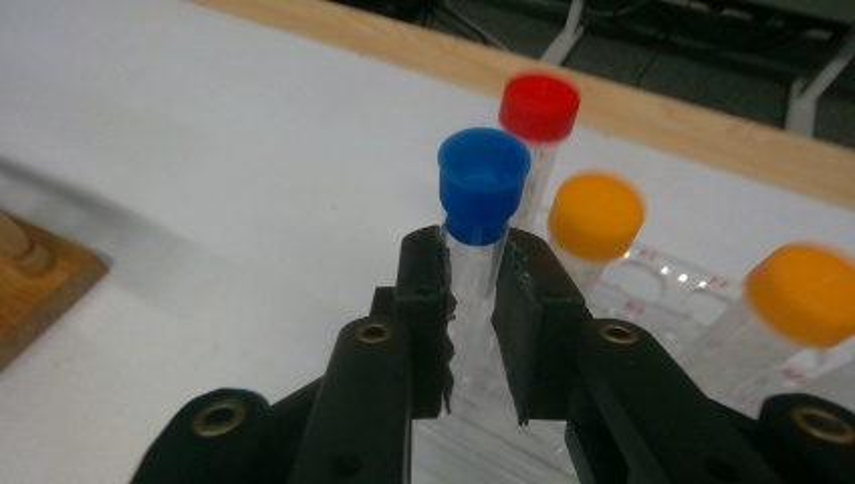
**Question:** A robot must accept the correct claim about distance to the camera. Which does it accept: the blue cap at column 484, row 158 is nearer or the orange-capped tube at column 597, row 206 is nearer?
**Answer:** The blue cap is nearer.

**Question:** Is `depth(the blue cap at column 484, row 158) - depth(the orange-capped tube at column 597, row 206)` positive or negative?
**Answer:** Negative.

